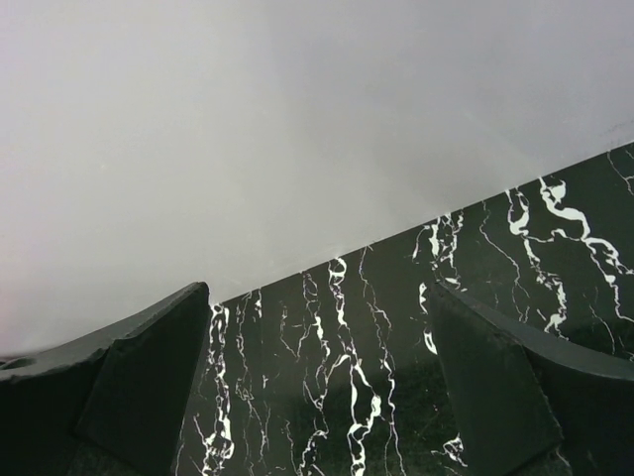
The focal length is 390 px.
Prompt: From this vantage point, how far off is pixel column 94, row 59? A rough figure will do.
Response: The camera sees pixel column 94, row 59 at a depth of 23 centimetres.

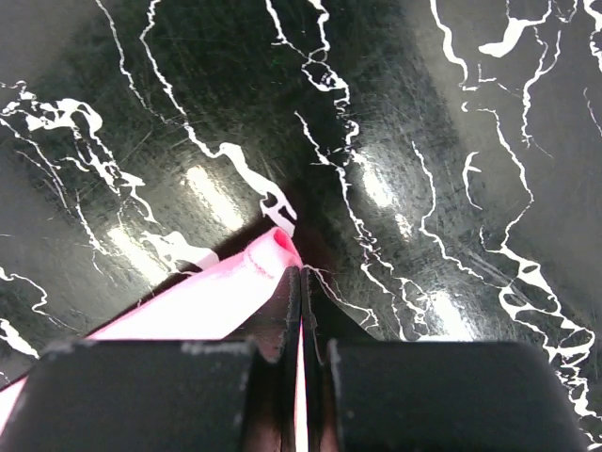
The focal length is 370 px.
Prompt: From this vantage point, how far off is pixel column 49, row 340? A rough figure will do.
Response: The camera sees pixel column 49, row 340 at a depth of 21 centimetres.

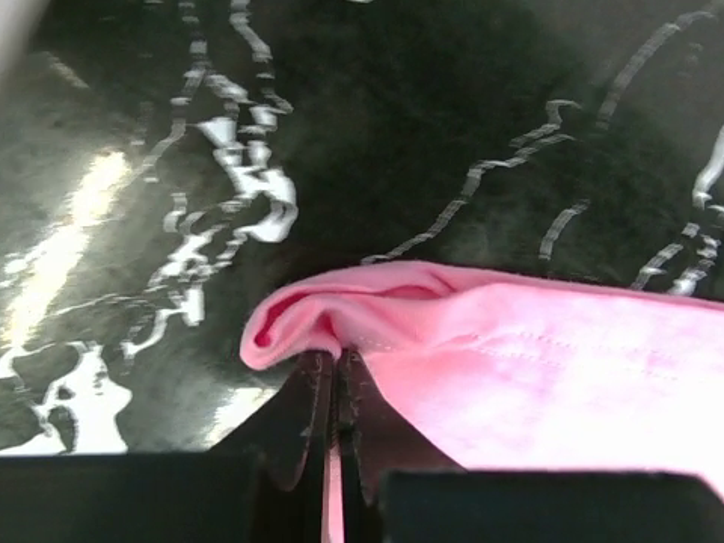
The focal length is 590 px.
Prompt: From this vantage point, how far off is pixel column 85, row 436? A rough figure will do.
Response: The camera sees pixel column 85, row 436 at a depth of 15 centimetres.

